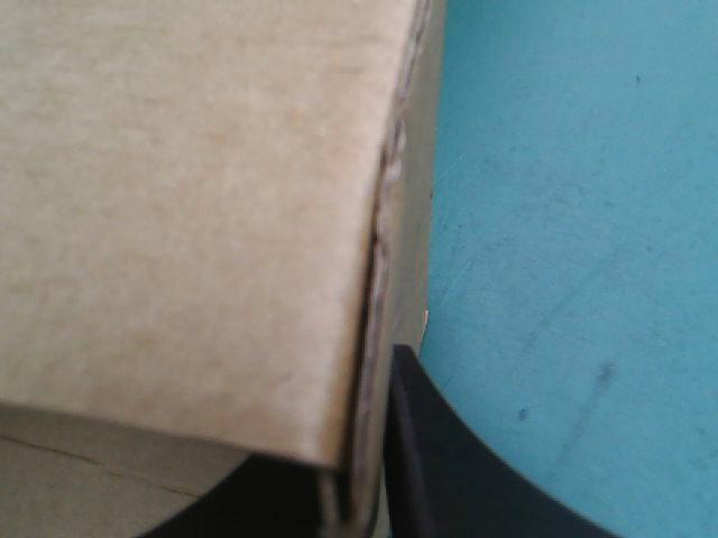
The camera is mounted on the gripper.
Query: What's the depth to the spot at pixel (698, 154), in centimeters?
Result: 25.6
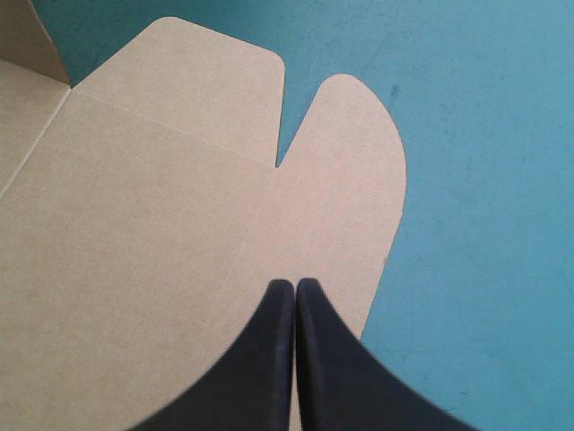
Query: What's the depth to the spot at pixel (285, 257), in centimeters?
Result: 31.7
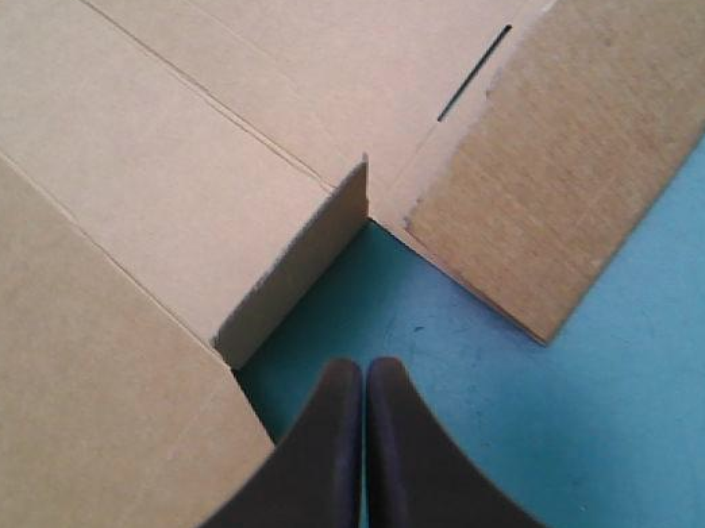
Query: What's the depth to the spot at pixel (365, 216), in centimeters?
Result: 33.0
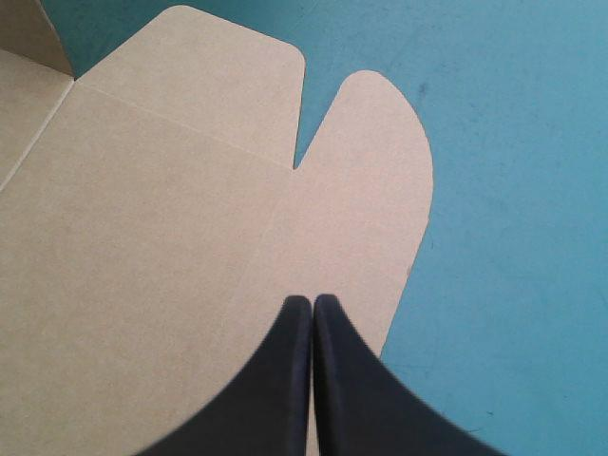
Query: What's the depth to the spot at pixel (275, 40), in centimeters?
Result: 37.2
